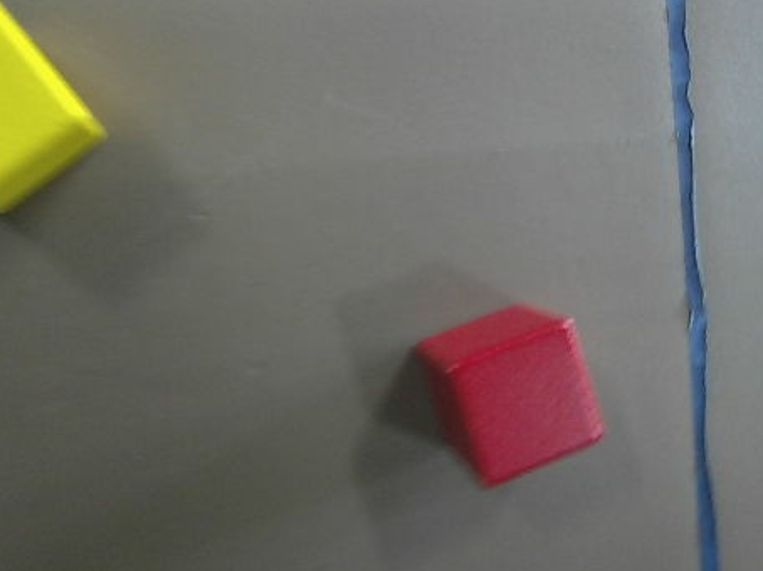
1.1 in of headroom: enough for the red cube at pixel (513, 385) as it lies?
nope
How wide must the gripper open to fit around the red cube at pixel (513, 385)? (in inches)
about 2.3 in
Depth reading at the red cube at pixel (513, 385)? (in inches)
about 11.1 in
